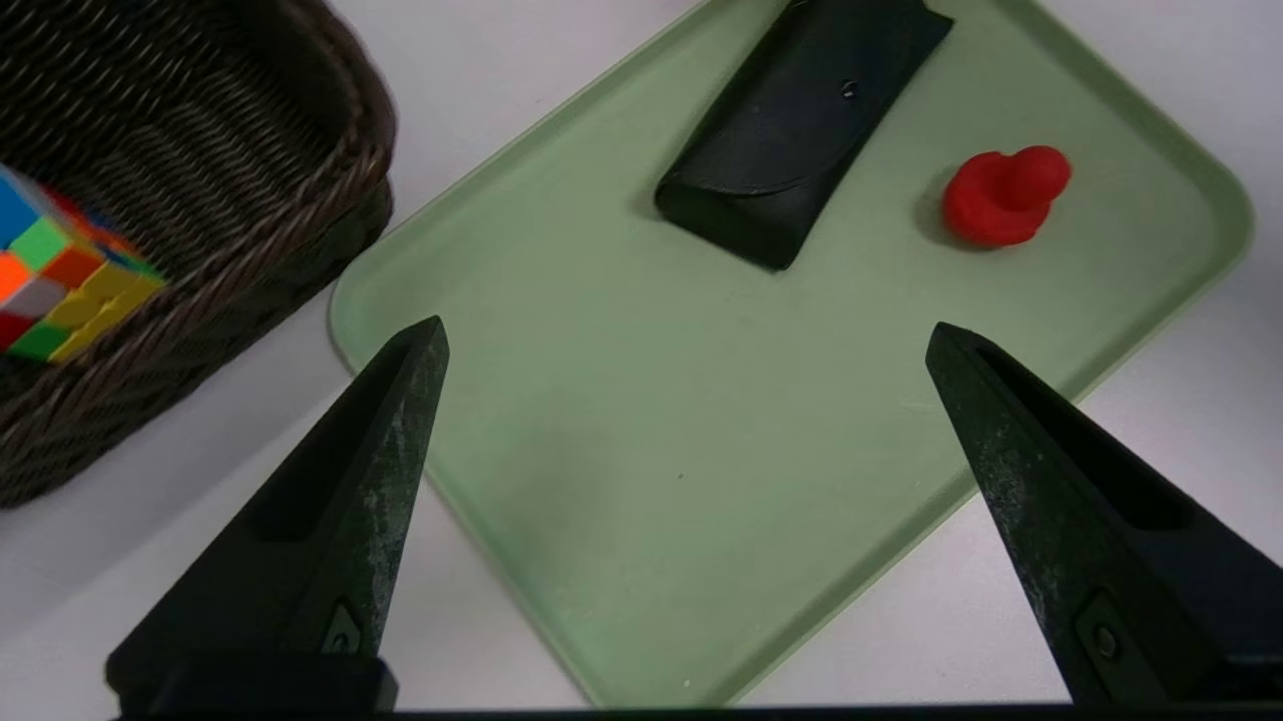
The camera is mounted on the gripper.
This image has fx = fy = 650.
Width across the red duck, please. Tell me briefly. Somewhere near 44mm.
